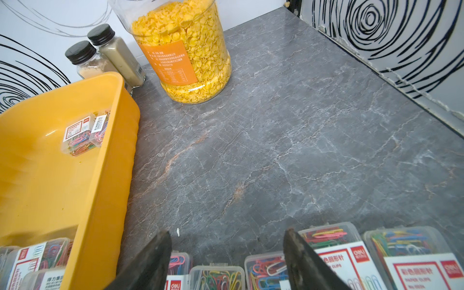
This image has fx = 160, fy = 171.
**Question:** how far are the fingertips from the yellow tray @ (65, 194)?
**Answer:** about 29.6 cm

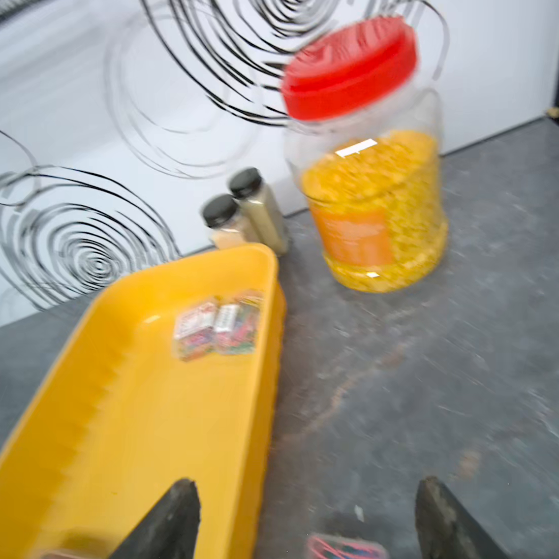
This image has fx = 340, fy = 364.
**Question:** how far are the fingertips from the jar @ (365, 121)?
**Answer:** about 24.0 cm

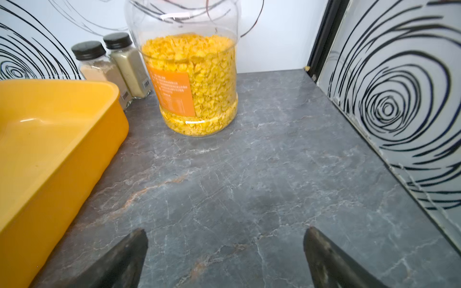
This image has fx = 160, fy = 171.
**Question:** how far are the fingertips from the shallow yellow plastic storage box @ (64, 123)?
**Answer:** about 34.9 cm

